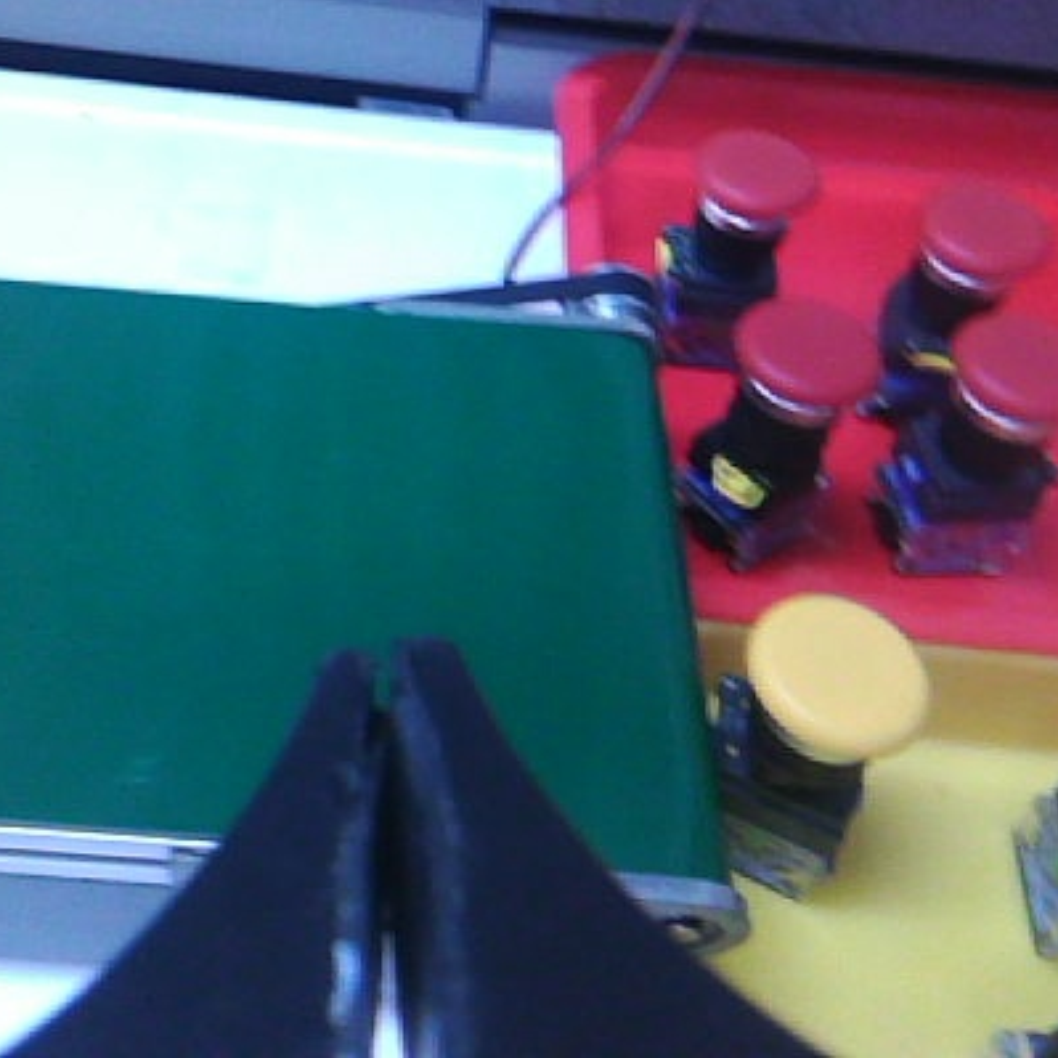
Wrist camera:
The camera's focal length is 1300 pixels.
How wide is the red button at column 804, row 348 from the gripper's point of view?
About 3.6 cm.
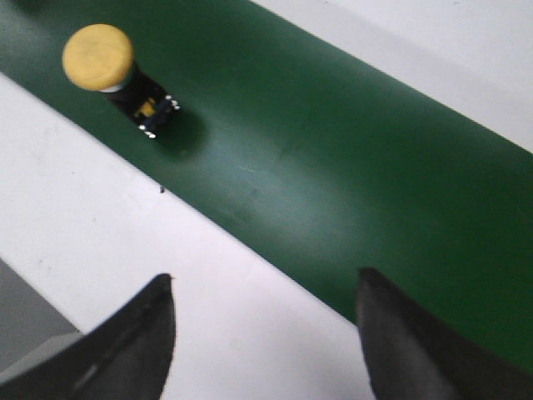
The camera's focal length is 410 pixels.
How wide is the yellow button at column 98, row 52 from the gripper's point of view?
About 3.5 cm.
